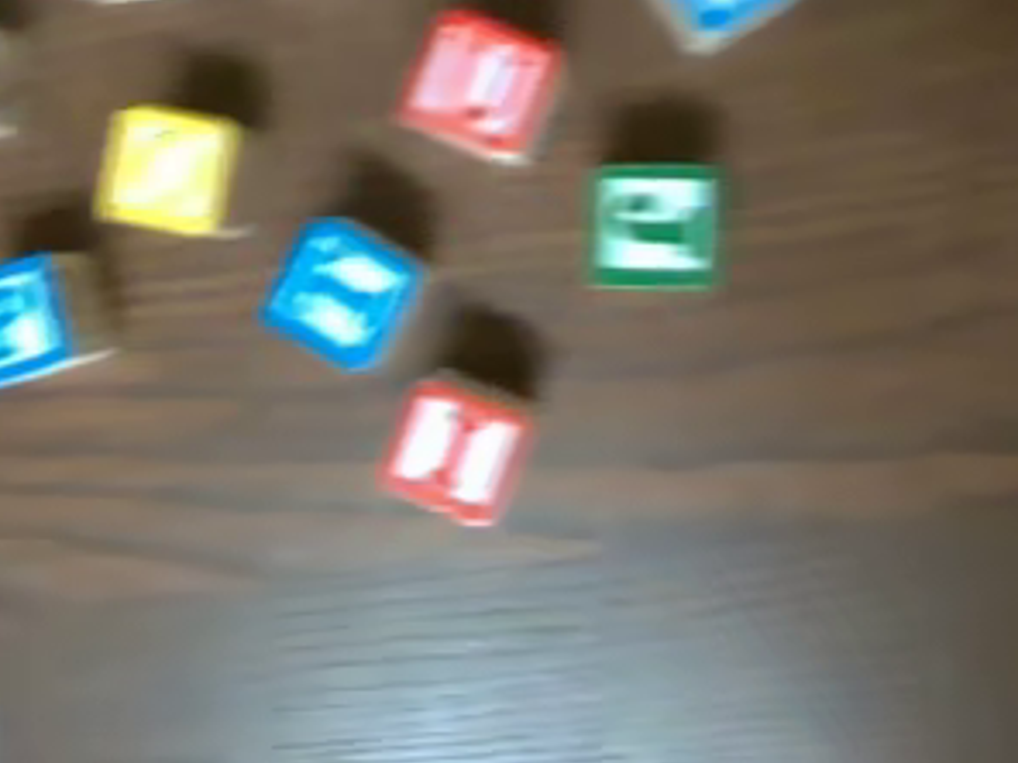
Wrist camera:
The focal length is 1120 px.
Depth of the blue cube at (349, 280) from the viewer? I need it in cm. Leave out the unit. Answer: 28.3
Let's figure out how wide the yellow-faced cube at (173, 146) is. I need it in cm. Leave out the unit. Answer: 3.5
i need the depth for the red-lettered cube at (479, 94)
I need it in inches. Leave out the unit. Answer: 10.9
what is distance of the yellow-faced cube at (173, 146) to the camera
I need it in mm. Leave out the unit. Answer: 290
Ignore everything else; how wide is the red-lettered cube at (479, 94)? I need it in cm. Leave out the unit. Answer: 3.4
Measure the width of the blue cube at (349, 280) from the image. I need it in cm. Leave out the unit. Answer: 3.4
